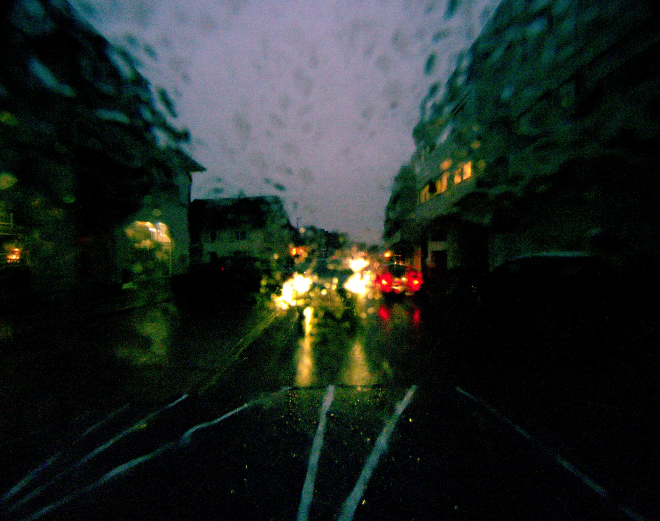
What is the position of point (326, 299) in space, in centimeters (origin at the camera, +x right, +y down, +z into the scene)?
(-10, 100, 622)

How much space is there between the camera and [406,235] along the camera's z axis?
24367 millimetres

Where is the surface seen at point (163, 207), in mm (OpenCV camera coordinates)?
(-8534, -2728, 12702)

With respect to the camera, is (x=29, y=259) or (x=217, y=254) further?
(x=217, y=254)

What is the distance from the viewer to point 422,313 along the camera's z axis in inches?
342

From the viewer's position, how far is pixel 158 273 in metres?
13.5

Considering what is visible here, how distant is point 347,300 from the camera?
6489 mm

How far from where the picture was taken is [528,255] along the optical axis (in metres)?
9.31

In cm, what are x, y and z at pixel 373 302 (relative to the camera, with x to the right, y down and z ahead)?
(167, 162, 946)

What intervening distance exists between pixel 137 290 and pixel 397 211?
25227 millimetres

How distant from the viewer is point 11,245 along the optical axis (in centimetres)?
735

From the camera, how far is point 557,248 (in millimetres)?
8023

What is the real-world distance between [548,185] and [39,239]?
1582cm

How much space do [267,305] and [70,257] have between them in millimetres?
6416

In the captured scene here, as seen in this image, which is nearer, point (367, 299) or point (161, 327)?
point (161, 327)

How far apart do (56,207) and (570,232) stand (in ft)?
51.9

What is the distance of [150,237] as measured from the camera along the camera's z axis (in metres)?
12.0

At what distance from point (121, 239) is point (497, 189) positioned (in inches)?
599

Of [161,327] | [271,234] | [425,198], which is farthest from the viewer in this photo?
[271,234]

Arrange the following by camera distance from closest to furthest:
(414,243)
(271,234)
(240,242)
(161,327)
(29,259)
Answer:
1. (161,327)
2. (29,259)
3. (414,243)
4. (240,242)
5. (271,234)

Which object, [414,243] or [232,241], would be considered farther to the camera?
[232,241]

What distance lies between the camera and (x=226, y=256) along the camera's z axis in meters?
29.9

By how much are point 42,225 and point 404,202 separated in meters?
23.8
